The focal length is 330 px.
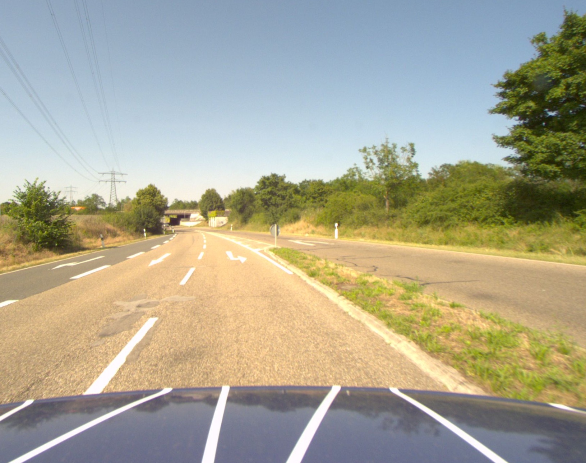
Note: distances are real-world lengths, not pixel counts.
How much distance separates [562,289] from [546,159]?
25.8 ft

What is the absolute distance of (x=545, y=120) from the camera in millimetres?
16013

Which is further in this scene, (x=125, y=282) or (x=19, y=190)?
(x=19, y=190)

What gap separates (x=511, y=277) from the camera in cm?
1010

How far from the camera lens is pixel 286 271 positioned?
10.8 m

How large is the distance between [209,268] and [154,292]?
4.03m

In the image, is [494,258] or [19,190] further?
[19,190]

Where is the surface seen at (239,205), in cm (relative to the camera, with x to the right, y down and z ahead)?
(-1103, -500, 6337)

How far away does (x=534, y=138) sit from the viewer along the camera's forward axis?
49.6 ft

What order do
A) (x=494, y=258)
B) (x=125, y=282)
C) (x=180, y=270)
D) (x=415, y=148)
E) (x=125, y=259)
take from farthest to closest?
(x=415, y=148) → (x=125, y=259) → (x=494, y=258) → (x=180, y=270) → (x=125, y=282)

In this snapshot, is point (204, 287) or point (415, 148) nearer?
point (204, 287)

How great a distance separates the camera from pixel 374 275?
33.7ft

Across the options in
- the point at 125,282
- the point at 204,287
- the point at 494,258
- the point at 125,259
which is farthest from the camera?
the point at 125,259

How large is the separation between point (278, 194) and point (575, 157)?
36.7m

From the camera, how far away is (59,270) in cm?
1151

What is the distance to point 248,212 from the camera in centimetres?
6175

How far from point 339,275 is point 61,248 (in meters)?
18.5

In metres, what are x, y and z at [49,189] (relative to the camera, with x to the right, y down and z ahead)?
(-16.00, -2.73, 18.63)

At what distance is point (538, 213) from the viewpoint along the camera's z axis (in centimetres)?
1725

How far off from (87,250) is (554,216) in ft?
85.5

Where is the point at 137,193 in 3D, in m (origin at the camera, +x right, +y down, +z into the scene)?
(-27.15, -6.50, 52.25)

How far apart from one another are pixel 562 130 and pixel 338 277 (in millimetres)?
12194

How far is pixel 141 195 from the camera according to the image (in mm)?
52320
